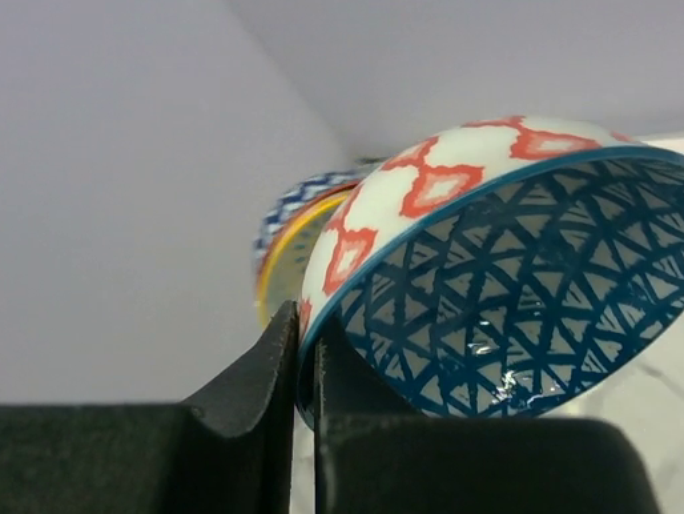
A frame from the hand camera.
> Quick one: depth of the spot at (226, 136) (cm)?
58.2 cm
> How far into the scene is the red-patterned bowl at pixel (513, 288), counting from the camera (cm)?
19.2 cm
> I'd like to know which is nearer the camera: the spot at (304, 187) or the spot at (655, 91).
the spot at (304, 187)
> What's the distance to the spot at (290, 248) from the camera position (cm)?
28.3 cm
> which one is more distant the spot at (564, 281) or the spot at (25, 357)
the spot at (25, 357)
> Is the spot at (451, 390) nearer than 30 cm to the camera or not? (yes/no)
yes
